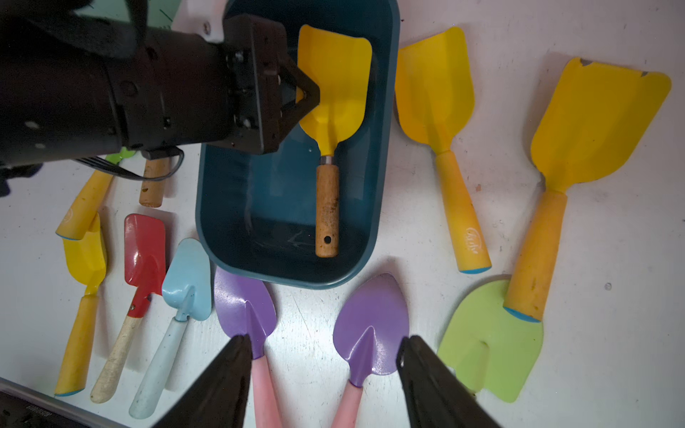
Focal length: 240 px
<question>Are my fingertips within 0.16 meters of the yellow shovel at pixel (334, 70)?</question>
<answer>nope</answer>
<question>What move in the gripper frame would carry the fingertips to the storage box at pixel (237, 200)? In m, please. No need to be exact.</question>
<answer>0.11 left; 0.02 down; 0.19 forward</answer>
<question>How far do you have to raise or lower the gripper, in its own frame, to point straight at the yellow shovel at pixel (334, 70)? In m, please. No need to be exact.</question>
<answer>0.10 up</answer>
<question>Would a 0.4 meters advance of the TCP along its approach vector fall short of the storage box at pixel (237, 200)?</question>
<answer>nope</answer>
